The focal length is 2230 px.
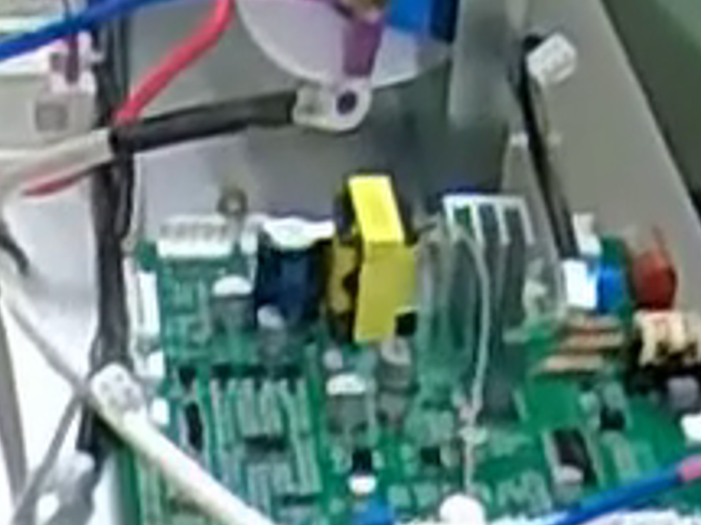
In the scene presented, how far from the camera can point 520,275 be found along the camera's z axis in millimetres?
580

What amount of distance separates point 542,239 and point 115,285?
113mm

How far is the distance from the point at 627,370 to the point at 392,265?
0.216 feet

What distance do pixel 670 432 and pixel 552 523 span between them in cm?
5.8

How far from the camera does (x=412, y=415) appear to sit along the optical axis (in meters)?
0.563

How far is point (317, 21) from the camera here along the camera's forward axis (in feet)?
2.110

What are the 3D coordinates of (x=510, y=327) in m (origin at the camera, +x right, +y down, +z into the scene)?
(0.041, 0.017, 0.582)

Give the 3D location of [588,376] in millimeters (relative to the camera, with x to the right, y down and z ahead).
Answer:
(61, 29, 579)

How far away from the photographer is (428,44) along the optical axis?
651 mm

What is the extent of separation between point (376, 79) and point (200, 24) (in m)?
0.056

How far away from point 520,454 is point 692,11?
0.832 meters

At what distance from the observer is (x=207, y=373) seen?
0.572 meters

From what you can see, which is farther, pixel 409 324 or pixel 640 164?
pixel 640 164

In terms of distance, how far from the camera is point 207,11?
63.6 centimetres

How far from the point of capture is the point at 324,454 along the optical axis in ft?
1.808

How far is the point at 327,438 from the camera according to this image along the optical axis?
0.554m

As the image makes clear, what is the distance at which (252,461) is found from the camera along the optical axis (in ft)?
1.780

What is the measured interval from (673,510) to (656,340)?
0.173ft

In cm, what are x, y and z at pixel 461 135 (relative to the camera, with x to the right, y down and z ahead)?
(3.3, -3.8, 67.4)
